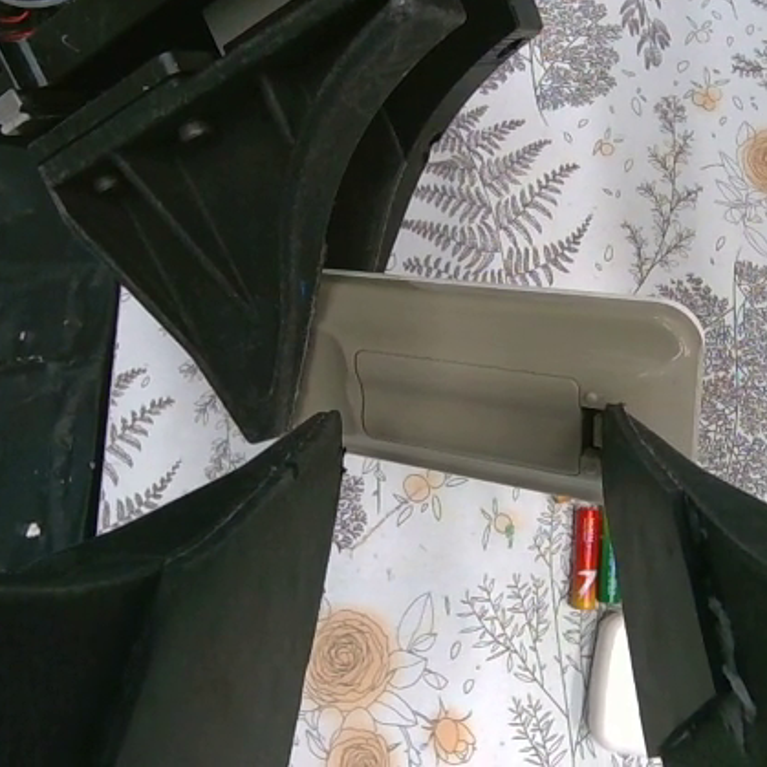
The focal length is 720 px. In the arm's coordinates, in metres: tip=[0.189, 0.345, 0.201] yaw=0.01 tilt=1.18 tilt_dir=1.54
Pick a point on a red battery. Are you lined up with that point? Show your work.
Red battery: pixel (581, 573)
Where the gripper would land if lowered straight down: (466, 440)
Offset right in the picture ≈ 0.060 m
Offset up in the picture ≈ -0.033 m
Picture right, in the arm's axes = (cos(yaw), sin(yaw)) = (cos(0.01), sin(0.01)) = (1.000, 0.010)
Picture up, in the arm's axes = (-sin(yaw), cos(yaw)) = (-0.010, 1.000)
Move = offset right * picture right + offset up * picture up = 0.060 * (1.000, 0.010) + (-0.033) * (-0.010, 1.000) = (0.060, -0.032) m
New position = tip + move = (0.189, 0.345) + (0.060, -0.032) = (0.249, 0.313) m
Length of the move = sqrt(0.060^2 + (-0.032)^2) = 0.068 m
Lined up (within 0.02 m)? 0.068 >= 0.02, so no
